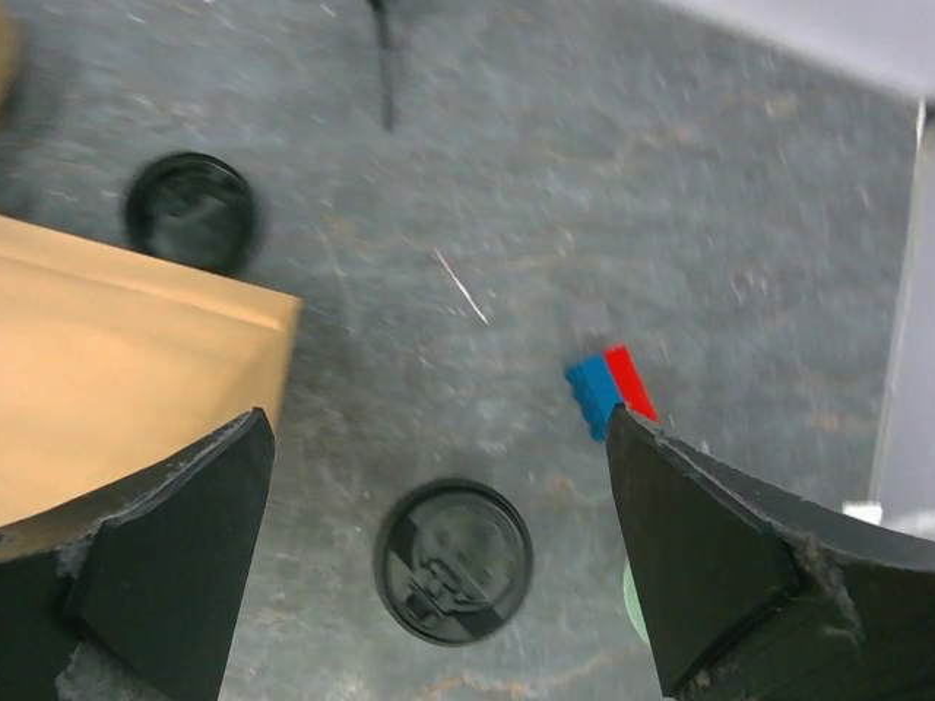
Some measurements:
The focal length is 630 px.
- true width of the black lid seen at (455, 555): 9 cm.
